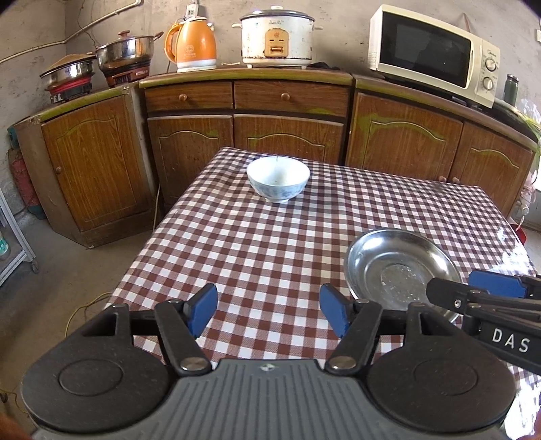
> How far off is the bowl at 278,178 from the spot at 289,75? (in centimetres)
36.1 cm
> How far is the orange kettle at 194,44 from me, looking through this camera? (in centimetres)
72.4 cm
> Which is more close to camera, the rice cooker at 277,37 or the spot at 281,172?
the spot at 281,172
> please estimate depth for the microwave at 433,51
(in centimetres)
51.1 cm
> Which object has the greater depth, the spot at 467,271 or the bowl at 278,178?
the bowl at 278,178
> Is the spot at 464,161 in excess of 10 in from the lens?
yes
